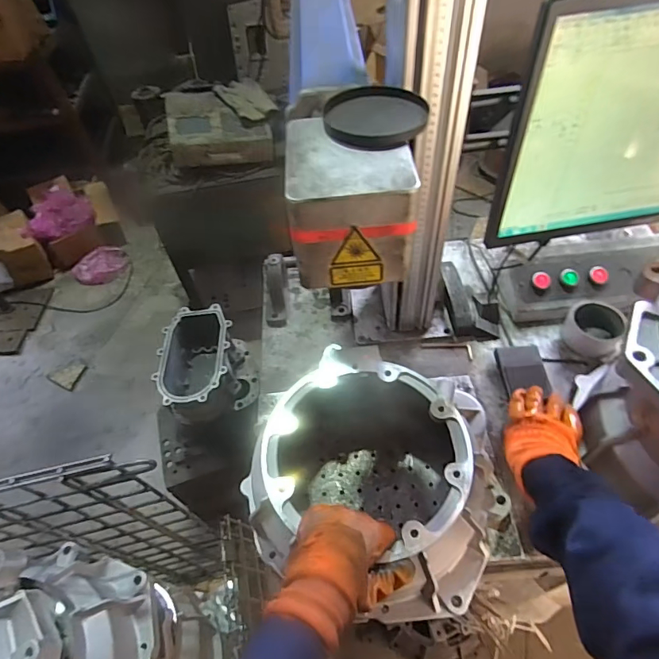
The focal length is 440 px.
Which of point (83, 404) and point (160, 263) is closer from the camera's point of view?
point (83, 404)

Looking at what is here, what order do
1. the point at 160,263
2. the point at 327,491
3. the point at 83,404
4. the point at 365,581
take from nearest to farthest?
the point at 365,581
the point at 327,491
the point at 83,404
the point at 160,263

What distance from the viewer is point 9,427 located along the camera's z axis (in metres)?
1.696

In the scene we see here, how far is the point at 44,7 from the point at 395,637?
289.7cm

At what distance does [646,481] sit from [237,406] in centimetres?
82.2

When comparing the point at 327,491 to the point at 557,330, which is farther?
the point at 557,330

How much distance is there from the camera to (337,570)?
1.343ft

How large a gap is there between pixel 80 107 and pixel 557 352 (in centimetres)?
252.3

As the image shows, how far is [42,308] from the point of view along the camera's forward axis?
1948 mm

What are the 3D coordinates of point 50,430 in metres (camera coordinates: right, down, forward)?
(-1.003, 0.364, 1.594)

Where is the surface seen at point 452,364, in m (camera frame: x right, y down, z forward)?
(0.208, 0.059, 0.746)

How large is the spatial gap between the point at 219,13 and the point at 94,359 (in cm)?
177.9

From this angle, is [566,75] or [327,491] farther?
[327,491]

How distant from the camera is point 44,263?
6.736 feet

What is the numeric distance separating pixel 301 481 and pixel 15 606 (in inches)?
14.03

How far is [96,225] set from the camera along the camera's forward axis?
6.840 ft

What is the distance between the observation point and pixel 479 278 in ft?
2.818

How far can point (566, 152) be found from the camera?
51.5 cm

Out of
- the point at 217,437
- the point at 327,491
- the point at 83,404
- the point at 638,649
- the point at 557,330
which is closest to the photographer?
the point at 638,649

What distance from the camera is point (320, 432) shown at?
678 millimetres

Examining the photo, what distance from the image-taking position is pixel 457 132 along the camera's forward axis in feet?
1.642

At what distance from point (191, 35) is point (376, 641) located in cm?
264.2

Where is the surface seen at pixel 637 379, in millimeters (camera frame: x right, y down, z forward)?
(305, 50, 439)
